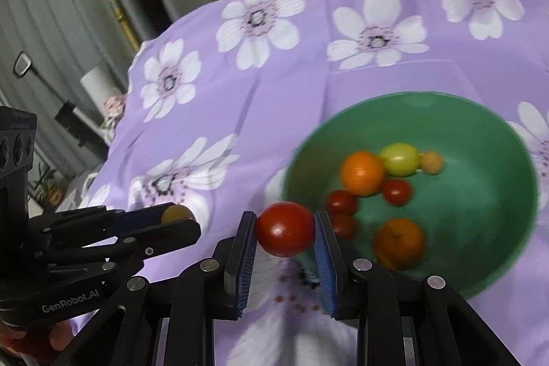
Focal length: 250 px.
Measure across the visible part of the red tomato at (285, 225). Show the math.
Real size ≈ 2.6 cm
Edges: (285, 201), (285, 257)
Size in pixels = 257 − 201 = 56 px
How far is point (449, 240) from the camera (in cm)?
16.8
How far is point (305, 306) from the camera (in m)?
0.165
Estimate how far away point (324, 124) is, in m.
0.227
